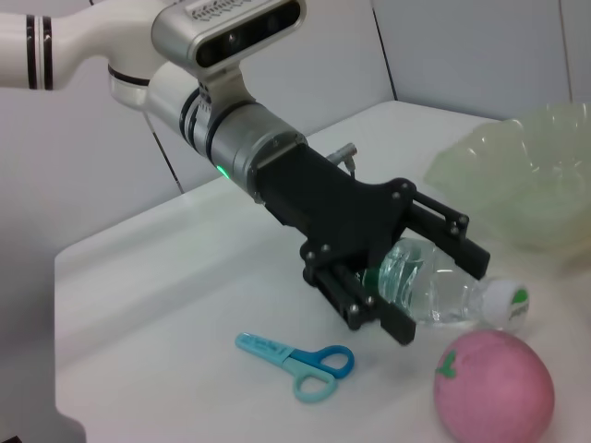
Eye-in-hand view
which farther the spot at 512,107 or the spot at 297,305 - the spot at 512,107
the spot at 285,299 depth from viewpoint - 20.7 inches
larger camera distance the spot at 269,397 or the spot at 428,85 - the spot at 428,85
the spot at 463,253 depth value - 14.2 inches
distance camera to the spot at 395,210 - 13.6 inches
